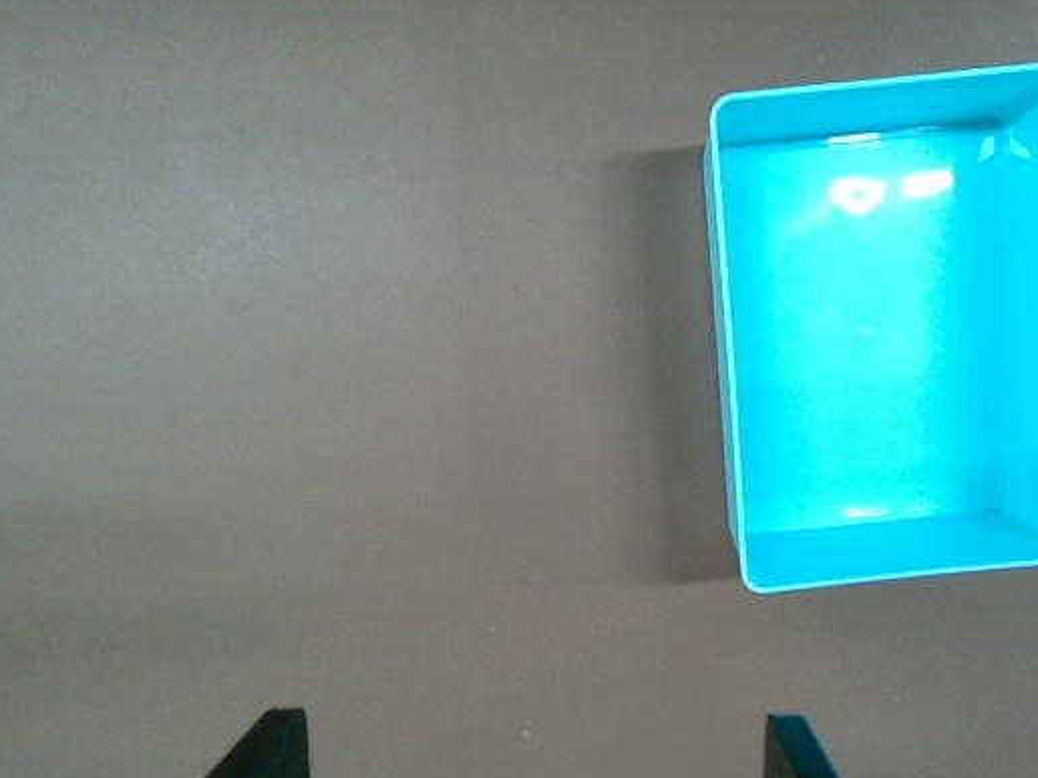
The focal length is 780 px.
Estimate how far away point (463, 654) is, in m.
0.640
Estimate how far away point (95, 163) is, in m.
0.570
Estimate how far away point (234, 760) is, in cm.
12.7
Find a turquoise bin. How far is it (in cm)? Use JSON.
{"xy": [906, 224], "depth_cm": 58.3}
